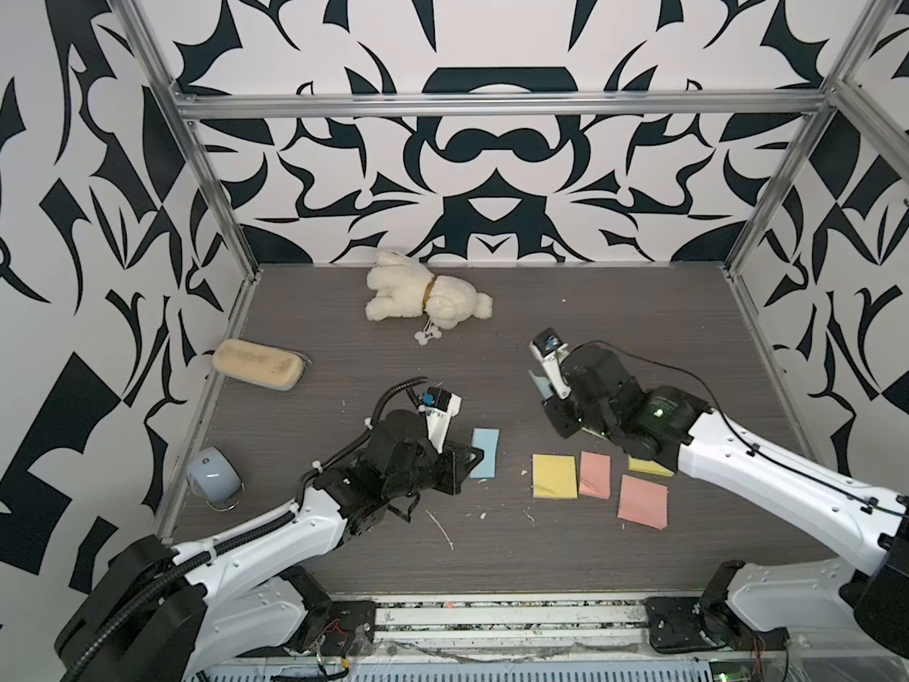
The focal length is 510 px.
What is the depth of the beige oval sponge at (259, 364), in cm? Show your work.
Edges: (214, 351), (304, 376)
Real span ≈ 19.2 cm
Apparent span = √((304 − 214)² + (376 − 351)²) = 93 px
Distance = focal length × real span / apparent span = 510 × 19.2 / 93 = 105.3 cm
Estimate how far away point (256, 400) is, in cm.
100.9
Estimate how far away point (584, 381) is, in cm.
59.7
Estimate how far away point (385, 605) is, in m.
0.781
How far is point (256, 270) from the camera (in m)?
1.244
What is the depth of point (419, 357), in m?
1.077
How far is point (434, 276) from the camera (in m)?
1.086
